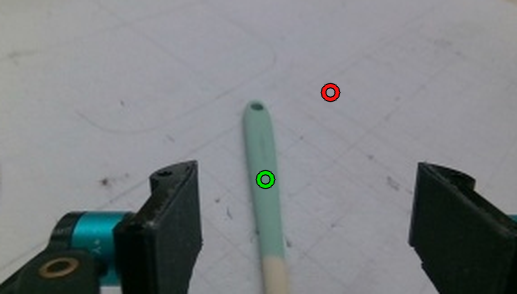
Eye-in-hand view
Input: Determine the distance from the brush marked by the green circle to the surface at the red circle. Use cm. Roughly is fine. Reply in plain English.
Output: The distance is about 10 cm.
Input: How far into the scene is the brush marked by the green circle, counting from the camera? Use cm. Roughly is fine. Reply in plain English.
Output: It's roughly 19 cm from the lens.
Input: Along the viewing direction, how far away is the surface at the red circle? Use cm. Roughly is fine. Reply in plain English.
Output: Roughly 26 cm from the viewpoint.
